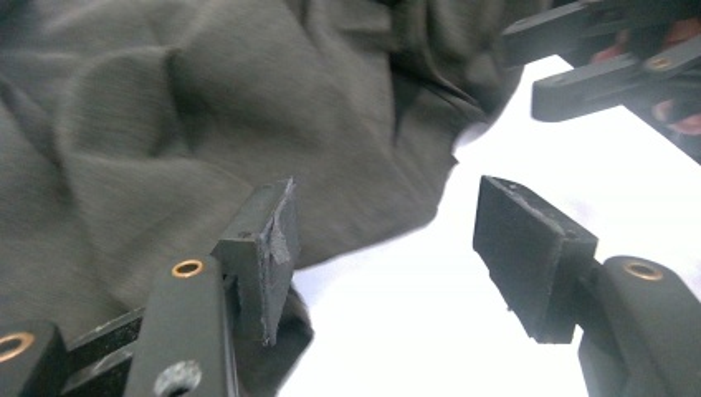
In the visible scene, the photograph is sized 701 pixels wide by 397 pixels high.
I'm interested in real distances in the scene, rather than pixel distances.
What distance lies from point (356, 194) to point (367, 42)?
10.3 cm

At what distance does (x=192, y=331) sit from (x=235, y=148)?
5.56 inches

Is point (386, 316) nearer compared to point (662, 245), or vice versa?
point (386, 316)

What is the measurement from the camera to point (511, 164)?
28.5 centimetres

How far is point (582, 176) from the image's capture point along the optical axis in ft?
1.002

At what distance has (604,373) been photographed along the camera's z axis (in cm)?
6.1

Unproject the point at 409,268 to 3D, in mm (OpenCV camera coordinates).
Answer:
(34, 41, 211)

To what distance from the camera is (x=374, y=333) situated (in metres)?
0.186

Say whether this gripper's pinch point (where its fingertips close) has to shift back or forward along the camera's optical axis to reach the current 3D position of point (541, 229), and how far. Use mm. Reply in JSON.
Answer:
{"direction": "back", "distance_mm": 37}

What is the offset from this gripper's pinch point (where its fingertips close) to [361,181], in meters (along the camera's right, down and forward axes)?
(-0.004, -0.011, 0.084)

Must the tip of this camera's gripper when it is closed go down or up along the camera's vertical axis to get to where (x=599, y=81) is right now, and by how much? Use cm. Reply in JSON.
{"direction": "up", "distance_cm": 5.6}

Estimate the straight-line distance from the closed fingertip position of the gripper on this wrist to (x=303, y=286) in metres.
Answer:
0.094

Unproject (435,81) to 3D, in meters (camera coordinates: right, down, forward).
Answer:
(0.057, -0.079, 0.241)

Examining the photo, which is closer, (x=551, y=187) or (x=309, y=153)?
(x=309, y=153)

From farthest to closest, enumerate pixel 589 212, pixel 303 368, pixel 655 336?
1. pixel 589 212
2. pixel 303 368
3. pixel 655 336

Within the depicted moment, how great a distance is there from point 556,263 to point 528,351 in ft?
0.559

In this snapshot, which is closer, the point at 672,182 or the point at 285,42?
the point at 285,42

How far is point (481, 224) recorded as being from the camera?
0.336 feet

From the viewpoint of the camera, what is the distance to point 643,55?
0.187m

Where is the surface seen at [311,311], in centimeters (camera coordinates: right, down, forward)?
(-2.0, 5.7, 18.2)

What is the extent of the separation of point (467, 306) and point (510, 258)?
0.449 feet

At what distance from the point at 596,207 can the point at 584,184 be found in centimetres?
2.2

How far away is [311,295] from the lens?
0.186 m

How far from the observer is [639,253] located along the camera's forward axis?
280 millimetres

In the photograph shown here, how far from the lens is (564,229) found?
0.071 metres

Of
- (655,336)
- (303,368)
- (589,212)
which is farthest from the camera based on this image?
(589,212)

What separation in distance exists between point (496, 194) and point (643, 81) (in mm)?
128
